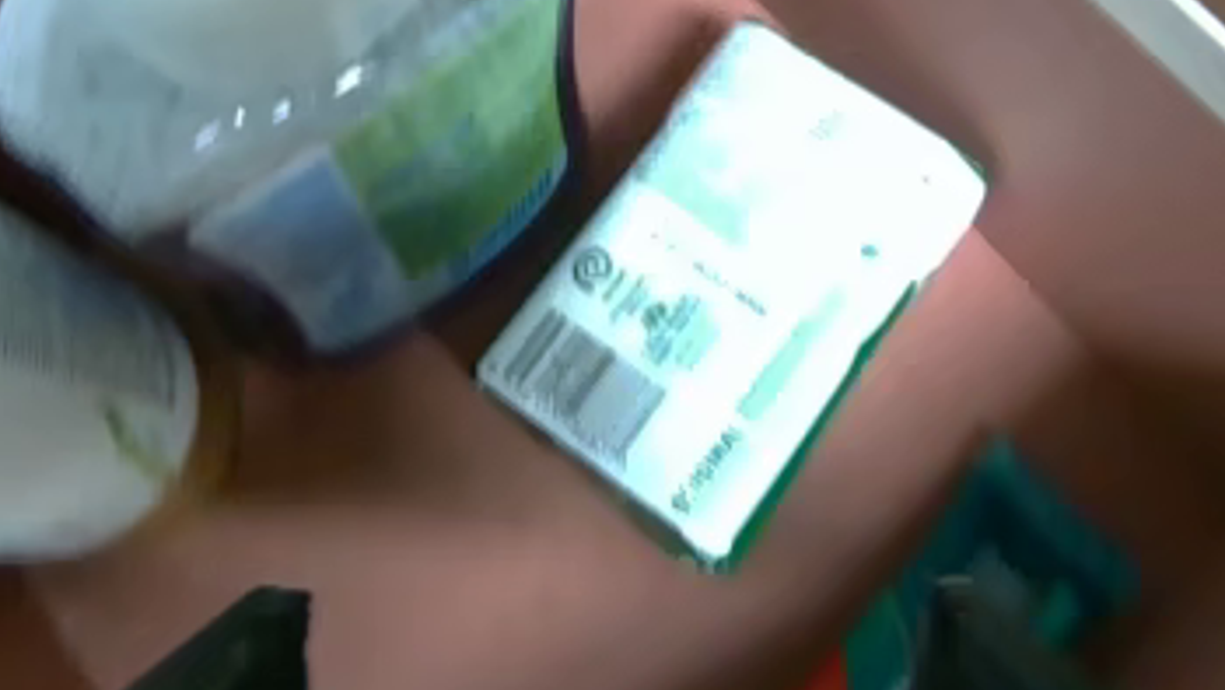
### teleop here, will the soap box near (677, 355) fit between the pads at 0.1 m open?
yes

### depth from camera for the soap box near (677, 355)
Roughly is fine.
8 in

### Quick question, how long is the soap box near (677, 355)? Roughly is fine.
3 in

